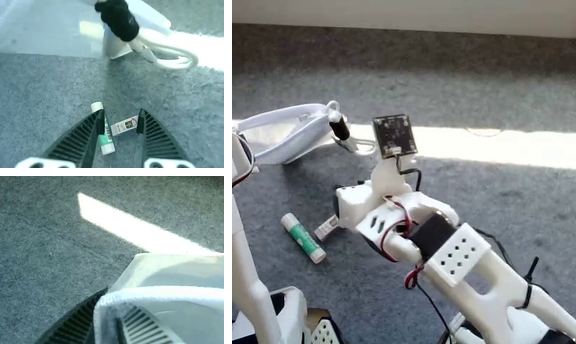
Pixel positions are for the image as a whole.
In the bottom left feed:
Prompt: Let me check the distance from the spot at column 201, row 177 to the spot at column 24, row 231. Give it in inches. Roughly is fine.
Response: 12 inches.

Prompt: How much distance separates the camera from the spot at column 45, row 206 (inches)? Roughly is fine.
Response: 12 inches.

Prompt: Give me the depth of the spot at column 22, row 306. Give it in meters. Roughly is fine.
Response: 0.28 meters.

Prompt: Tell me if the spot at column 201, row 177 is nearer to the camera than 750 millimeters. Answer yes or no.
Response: Yes.

